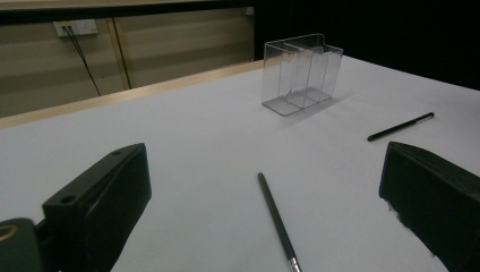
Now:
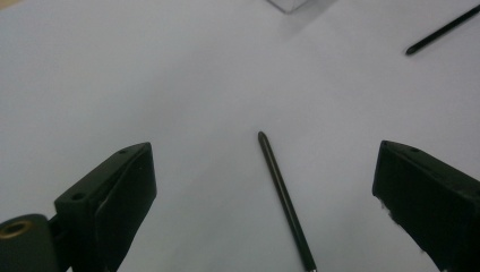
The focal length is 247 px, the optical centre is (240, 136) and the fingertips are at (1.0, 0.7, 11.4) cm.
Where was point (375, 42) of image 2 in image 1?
[344, 133]
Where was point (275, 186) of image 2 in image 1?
[268, 206]
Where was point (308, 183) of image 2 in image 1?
[294, 207]
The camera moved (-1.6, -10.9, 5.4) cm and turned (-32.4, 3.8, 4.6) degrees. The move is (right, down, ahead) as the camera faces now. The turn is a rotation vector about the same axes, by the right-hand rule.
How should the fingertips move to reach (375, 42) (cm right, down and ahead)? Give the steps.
Same point in image 1: (344, 133)
Lens distortion: small
With the camera's turn undone = (344, 133) rotated by (32.4, -3.8, -4.6) degrees = (337, -33)
Parallax in y = -33 − 42 = -75 px
Pixels from centre = -33 − 136 = -169 px
Depth = (focal length × move down − pixels from centre × move ahead) / parallax = (247 × (-10.9) − (-169) × 5.4) / (-75) = (-2692.3 − (-912.6)) / (-75) = -1779.7 / (-75) = 23.7 cm
Right of the camera ≈ 13.1 cm
Down from the camera ≈ -9.1 cm
Offset = (right, down, depth) − fingertips = (13.1, -9.1, 23.7) − (1.0, 0.7, 11.4) = (12.1, -9.8, 12.3) cm
Is that point where the fingertips would close? no
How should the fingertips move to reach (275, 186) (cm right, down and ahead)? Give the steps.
Same point in image 1: (268, 206)
Lens distortion: small
With the camera's turn undone = (268, 206) rotated by (32.4, -3.8, -4.6) degrees = (251, 61)
Parallax in y = 61 − 186 = -125 px
Pixels from centre = 61 − 136 = -75 px
Depth = (focal length × move down − pixels from centre × move ahead) / parallax = (247 × (-10.9) − (-75) × 5.4) / (-125) = (-2692.3 − (-405)) / (-125) = -2287.3 / (-125) = 18.3 cm
Right of the camera = (x − centre x) × depth / focal length = (275 − 240) × 18.3 / 247 = 2.6 cm
Down from the camera = (y − centre y) × depth / focal length = (186 − 136) × 18.3 / 247 = 3.7 cm
Offset = (right, down, depth) − fingertips = (2.6, 3.7, 18.3) − (1.0, 0.7, 11.4) = (1.6, 3.0, 6.9) cm
Is that point where the fingertips would close? no
